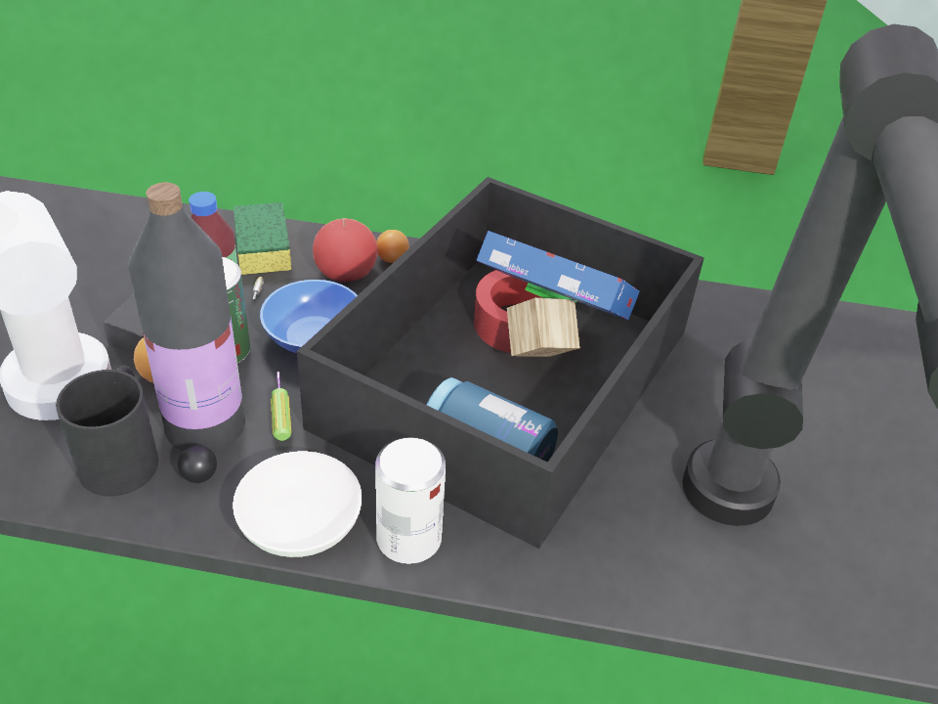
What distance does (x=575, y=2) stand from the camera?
3.763 meters

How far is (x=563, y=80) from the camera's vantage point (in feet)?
10.883

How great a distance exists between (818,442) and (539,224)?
0.433 meters

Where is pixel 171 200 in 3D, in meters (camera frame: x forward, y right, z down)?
(0.918, -0.269, -0.137)

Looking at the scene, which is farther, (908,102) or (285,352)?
(285,352)

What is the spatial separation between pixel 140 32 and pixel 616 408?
2.859 meters

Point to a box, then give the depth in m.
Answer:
(558,275), 1.113 m

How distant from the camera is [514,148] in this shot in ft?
9.837

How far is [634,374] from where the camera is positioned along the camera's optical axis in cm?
112.0

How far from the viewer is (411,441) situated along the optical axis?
0.971 meters

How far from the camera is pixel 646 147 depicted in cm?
304.2

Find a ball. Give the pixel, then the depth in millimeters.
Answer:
[197, 463], 1049 millimeters

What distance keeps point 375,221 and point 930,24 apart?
2199 millimetres

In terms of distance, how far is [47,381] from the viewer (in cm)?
111.7

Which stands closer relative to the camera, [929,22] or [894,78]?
[894,78]

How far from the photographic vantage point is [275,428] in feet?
3.655

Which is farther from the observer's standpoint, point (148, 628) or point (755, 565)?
point (148, 628)

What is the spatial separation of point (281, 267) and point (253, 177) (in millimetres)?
1564

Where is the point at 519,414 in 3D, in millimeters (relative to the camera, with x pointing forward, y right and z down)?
(1053, 52, 64)
